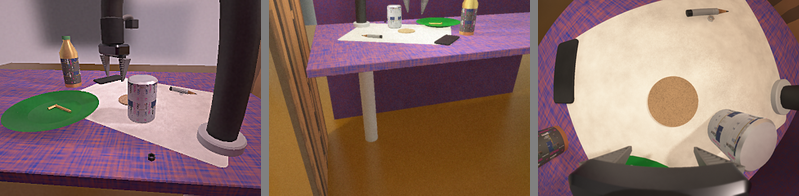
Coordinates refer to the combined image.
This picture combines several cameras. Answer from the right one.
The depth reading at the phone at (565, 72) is 20.1 cm.
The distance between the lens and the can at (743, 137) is 11.6 cm.
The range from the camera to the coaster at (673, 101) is 21.6 cm.
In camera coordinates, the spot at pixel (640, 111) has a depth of 21.9 cm.
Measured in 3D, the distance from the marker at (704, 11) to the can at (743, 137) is 23.3 cm.
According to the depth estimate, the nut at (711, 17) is 21.5 cm from the camera.
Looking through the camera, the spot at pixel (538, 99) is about 20.7 cm away.
